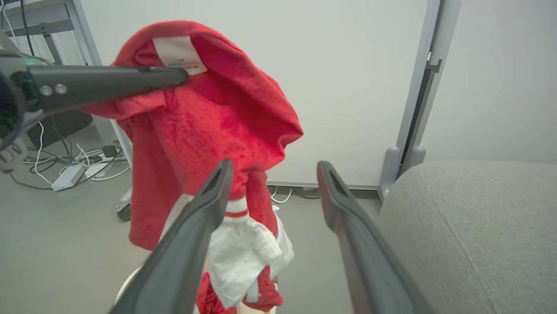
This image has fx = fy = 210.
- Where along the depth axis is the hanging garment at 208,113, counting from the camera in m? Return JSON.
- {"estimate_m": 0.143}
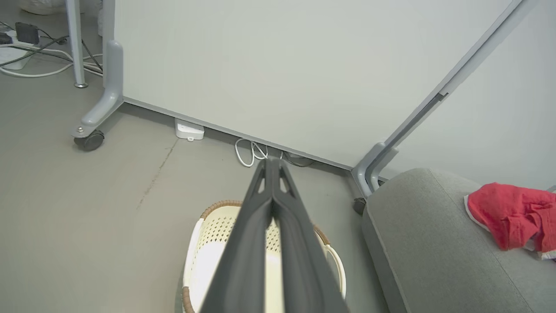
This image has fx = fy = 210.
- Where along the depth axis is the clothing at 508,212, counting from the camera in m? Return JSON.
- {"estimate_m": 0.396}
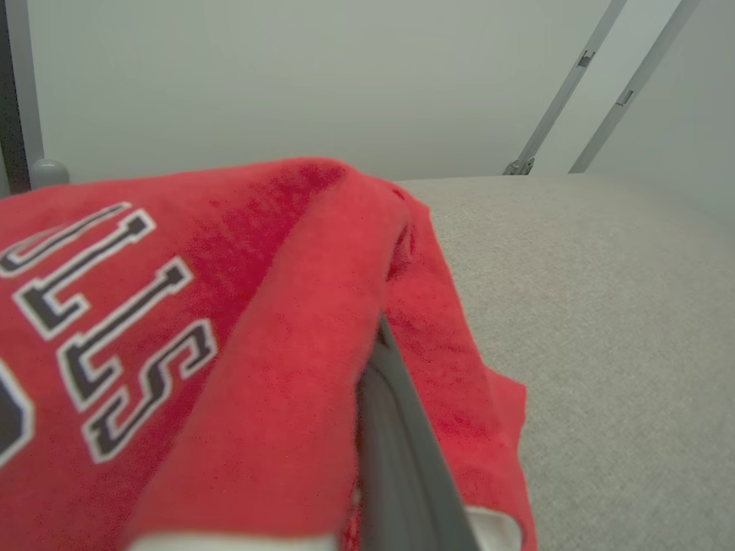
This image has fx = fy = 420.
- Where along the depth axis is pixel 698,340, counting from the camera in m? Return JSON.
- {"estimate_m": 0.330}
